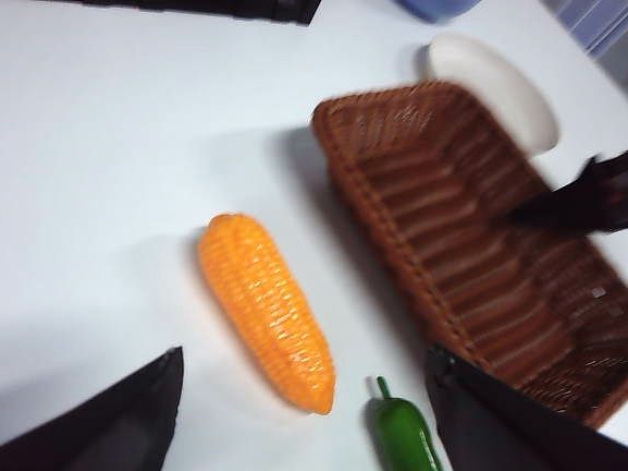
Q1. Tell me the gap between the fingertips and the basket at x=462, y=251. Report lengths in inches.
A1. It's 13.5in.

Q2. In the approach direction, what's the distance between the fingertips and the corn at x=266, y=305 (inches)?
A2. Around 6.1in forward.

Q3. What side-to-side motion aligns the claw with the corn at x=266, y=305 (inches)?
A3. About 0.9in left.

